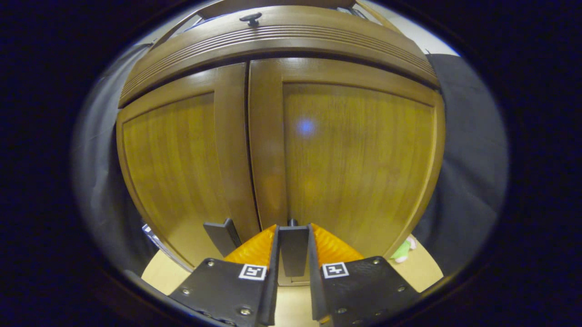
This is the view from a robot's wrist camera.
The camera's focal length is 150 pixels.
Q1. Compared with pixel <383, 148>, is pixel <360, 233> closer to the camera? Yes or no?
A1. No.

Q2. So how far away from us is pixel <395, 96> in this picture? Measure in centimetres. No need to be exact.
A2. 11 cm.

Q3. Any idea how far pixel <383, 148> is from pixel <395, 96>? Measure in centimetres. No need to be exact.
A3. 7 cm.

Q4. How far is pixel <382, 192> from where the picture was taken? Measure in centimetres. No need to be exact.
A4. 15 cm.

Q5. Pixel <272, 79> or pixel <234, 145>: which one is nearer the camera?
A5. Pixel <272, 79>.

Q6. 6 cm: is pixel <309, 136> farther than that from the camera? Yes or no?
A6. Yes.

